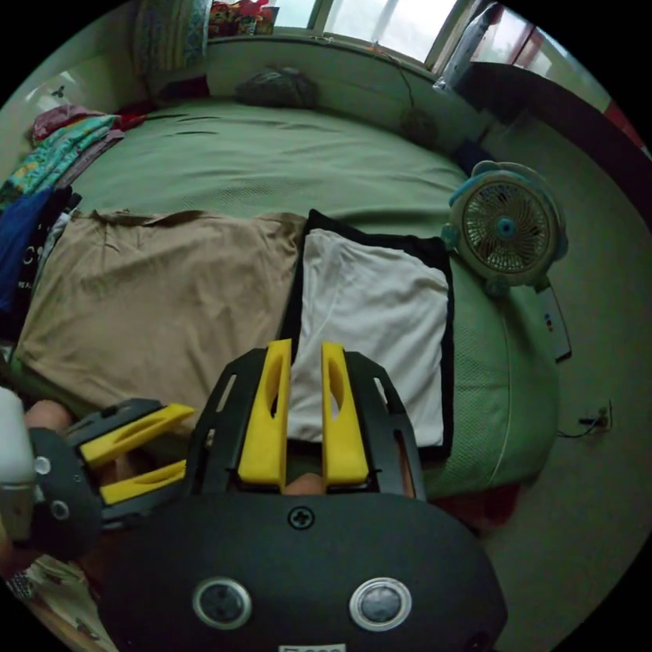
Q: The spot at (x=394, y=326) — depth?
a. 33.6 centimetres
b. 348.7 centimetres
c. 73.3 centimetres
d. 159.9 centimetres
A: a.
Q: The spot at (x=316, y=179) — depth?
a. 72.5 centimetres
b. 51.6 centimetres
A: b.
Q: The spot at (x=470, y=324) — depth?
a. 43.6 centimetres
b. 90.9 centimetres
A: a.
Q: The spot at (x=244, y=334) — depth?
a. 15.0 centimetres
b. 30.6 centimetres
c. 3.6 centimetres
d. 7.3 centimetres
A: b.
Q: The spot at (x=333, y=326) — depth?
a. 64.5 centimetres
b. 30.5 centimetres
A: b.
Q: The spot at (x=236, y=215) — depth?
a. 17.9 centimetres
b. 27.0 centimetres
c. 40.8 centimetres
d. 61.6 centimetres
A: c.
